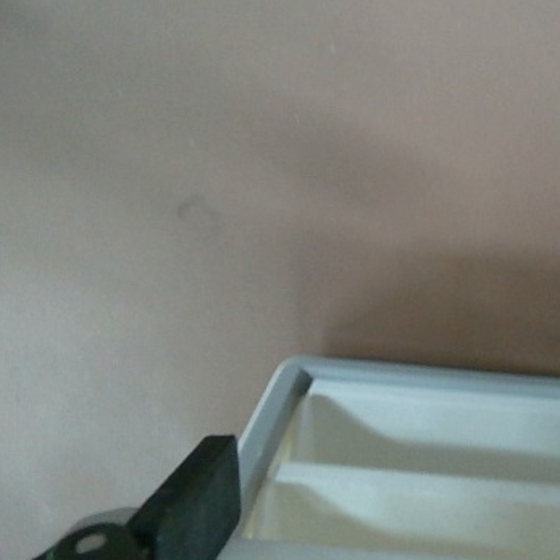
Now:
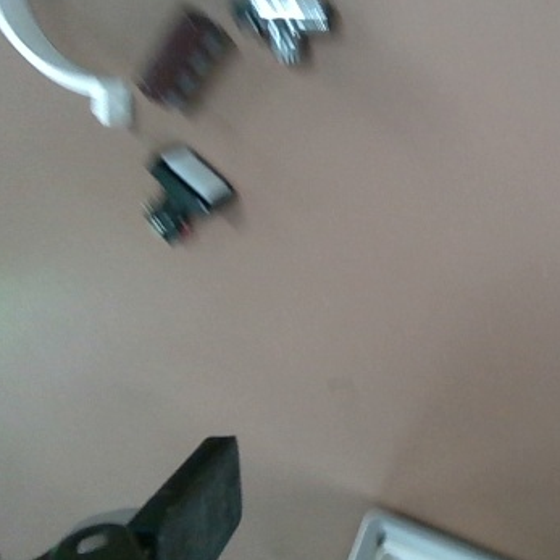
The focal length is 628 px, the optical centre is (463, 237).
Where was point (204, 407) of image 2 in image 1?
[49, 298]
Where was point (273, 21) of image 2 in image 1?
out of view
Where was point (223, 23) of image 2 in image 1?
out of view
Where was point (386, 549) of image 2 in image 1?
[316, 390]
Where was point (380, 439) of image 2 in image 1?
[264, 262]
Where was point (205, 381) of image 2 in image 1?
[34, 263]
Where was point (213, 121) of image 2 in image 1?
out of view
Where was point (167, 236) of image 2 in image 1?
out of view
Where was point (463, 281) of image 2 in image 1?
out of view
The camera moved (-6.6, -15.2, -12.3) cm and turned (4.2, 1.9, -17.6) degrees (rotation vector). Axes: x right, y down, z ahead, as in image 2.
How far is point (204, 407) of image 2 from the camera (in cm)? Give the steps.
In image 1: (49, 298)
Lens distortion: small
Corrected for the turn = (49, 298) rotated by (-4.2, -1.9, 17.6) degrees = (12, 211)
Shift in y = 211 - 407 = -196 px
Pixels from centre = 211 - 237 = -26 px
Depth = (focal length × move down - pixels from centre × move ahead) / shift = (628 × (-15.2) - (-26) × (-12.3)) / (-196) = (-9545.6 - 319.8) / (-196) = -9865.4 / (-196) = 50.3 cm
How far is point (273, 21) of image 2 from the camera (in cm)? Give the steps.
In image 1: out of view, so can't triangulate
Estimated depth ≈ 38.3 cm
